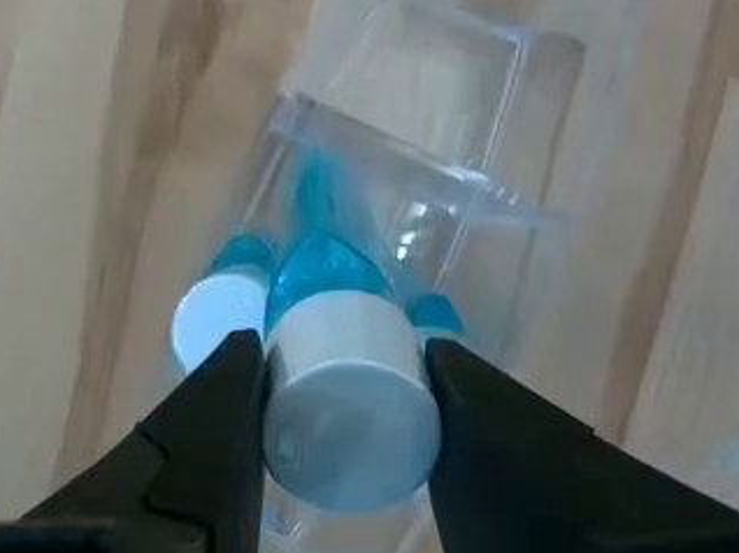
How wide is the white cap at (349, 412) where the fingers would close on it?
~1.9 cm
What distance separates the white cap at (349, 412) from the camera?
~8.8 cm
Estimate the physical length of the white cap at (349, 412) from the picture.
~2.9 cm
